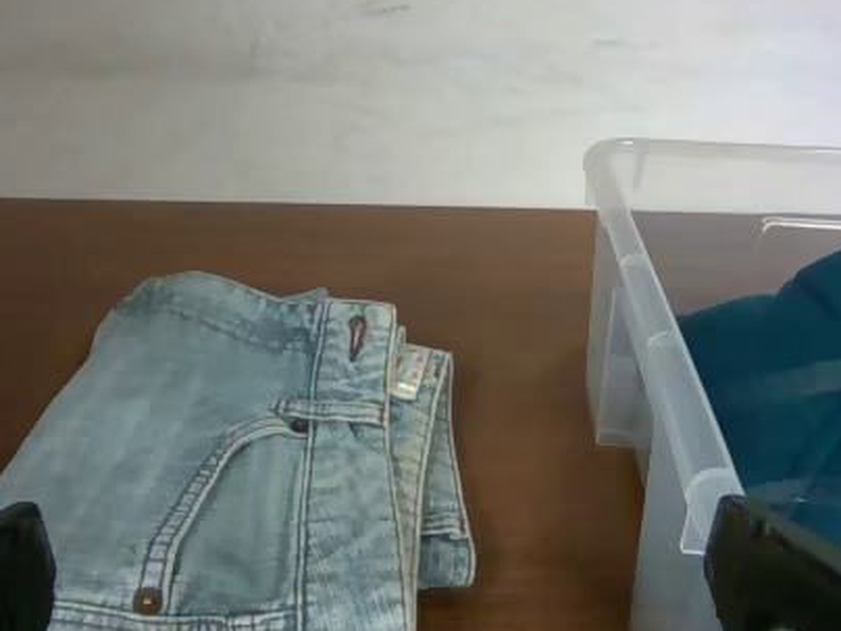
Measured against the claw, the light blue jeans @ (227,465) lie left.
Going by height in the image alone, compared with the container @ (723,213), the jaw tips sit lower.
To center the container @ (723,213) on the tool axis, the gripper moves 181mm to the right and 45mm down.
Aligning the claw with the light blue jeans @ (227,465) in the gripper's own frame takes 69mm to the left and 125mm down.
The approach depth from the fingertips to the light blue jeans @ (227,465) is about 164mm.
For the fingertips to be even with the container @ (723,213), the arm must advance 272mm.
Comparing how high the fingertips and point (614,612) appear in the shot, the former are higher.
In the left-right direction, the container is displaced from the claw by 181mm to the right.
